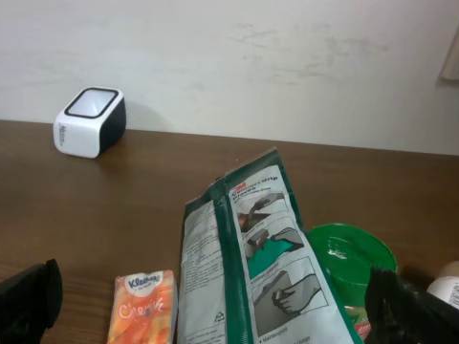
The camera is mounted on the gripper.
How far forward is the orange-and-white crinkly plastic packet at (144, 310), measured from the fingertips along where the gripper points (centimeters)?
11.1 centimeters or so.
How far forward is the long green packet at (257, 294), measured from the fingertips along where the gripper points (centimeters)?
9.6 centimeters or so.
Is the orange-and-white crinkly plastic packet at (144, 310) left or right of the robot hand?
The orange-and-white crinkly plastic packet at (144, 310)? left.
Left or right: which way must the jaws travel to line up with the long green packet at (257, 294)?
Pretty sure it's right.
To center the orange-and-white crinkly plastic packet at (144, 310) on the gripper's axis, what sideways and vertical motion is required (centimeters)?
It's 5.1 centimeters left and 13.8 centimeters down in the gripper's frame.
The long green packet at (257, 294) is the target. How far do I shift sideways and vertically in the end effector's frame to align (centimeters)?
Aligning the claw with the long green packet at (257, 294) in the tool frame takes 3.7 centimeters right and 10.4 centimeters down.
